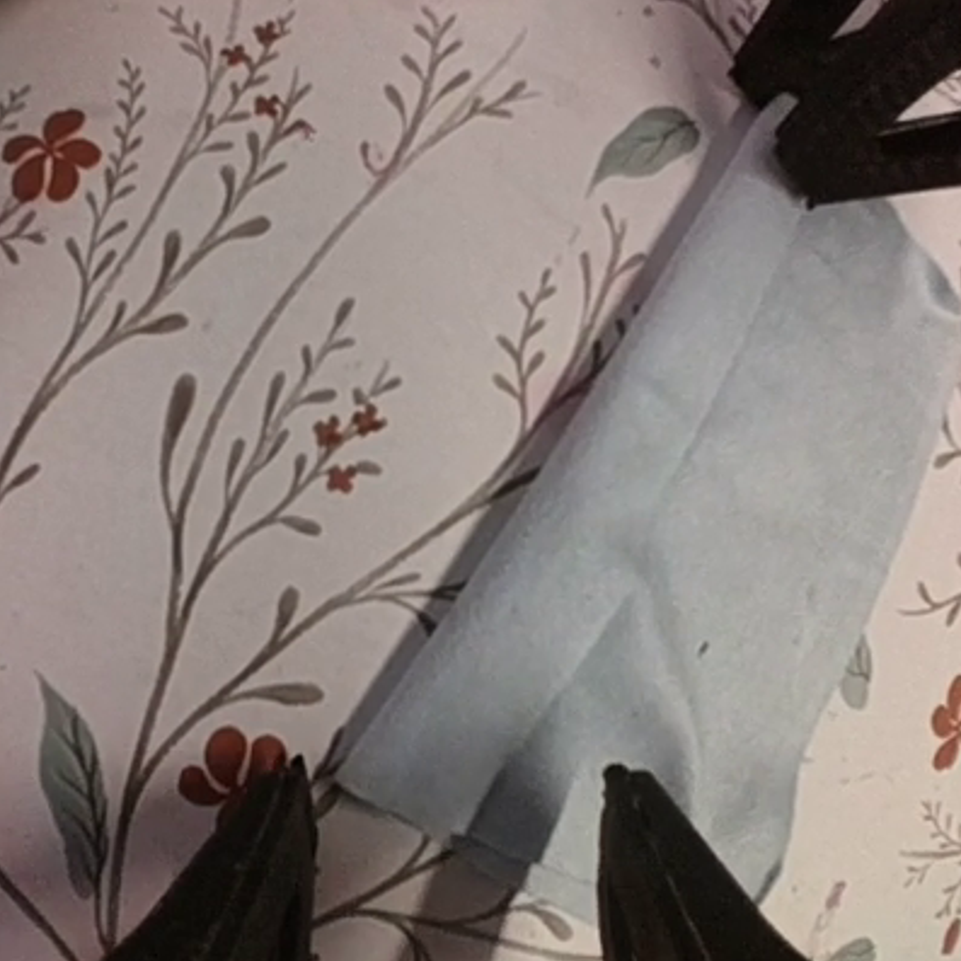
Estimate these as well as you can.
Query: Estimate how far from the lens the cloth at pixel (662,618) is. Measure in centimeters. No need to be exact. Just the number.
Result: 11
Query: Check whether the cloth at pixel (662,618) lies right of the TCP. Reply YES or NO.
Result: YES
